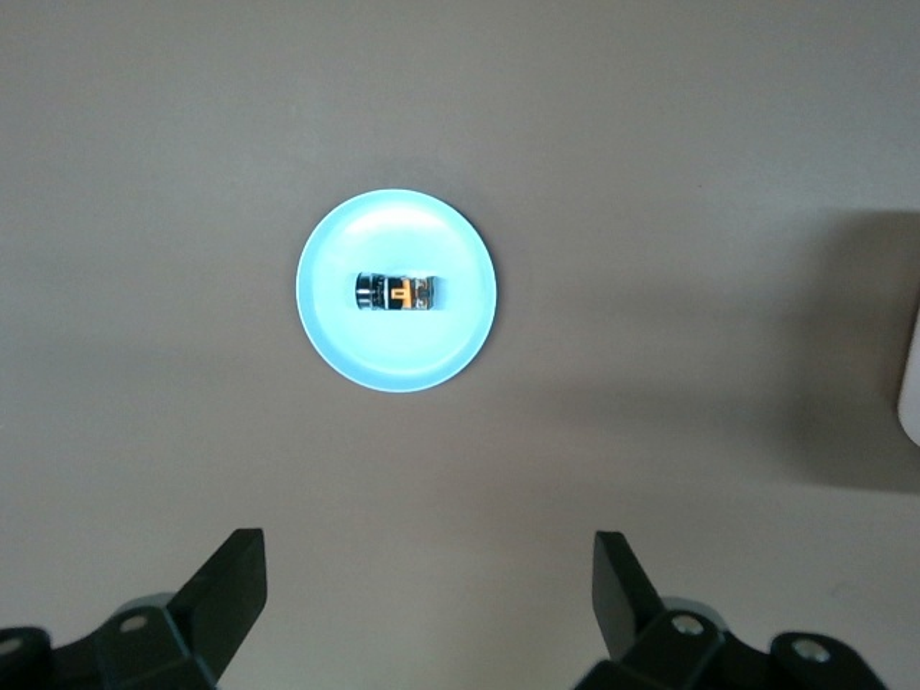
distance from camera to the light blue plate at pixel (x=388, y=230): 0.51 metres.
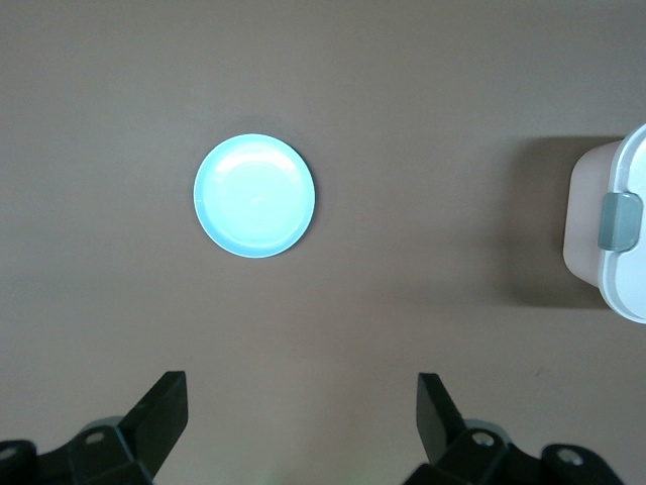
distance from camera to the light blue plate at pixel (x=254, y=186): 0.60 metres.
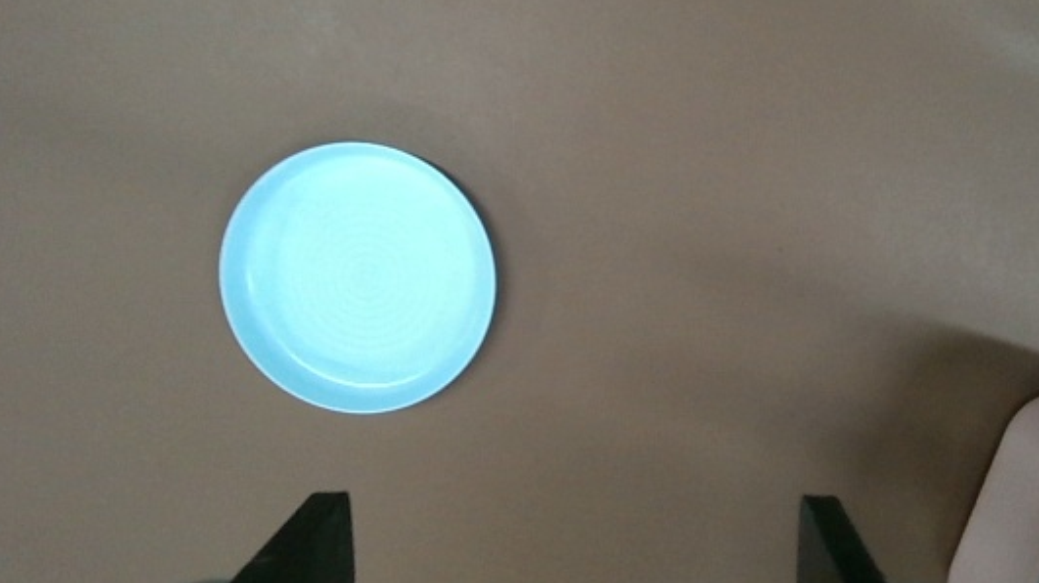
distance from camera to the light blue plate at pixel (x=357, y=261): 0.52 metres.
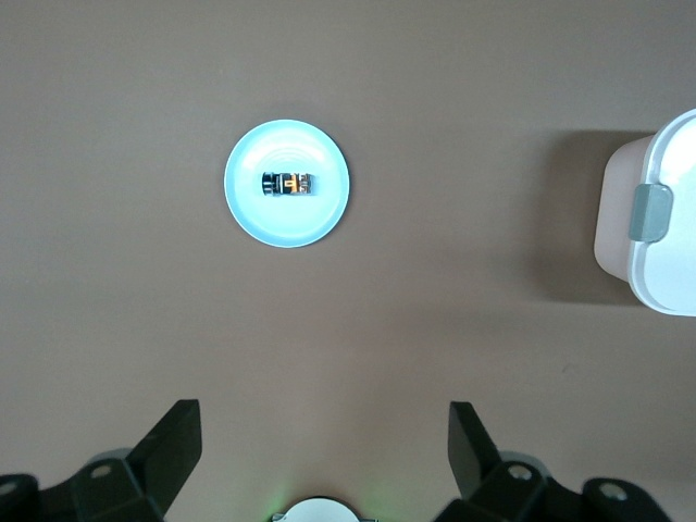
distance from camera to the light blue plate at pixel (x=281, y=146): 0.62 metres.
